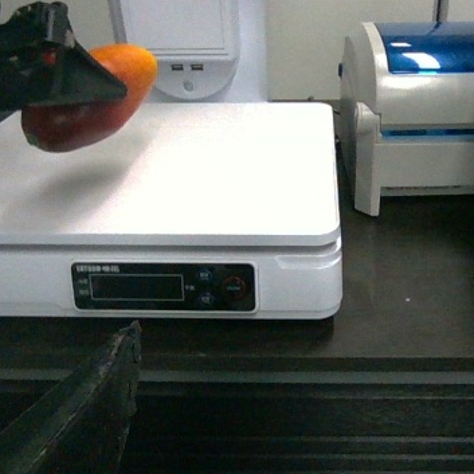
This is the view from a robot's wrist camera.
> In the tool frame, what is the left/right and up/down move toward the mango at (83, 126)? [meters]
0.171m left; 0.064m down
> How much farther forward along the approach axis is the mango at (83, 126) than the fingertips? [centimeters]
Roughly 28.5cm
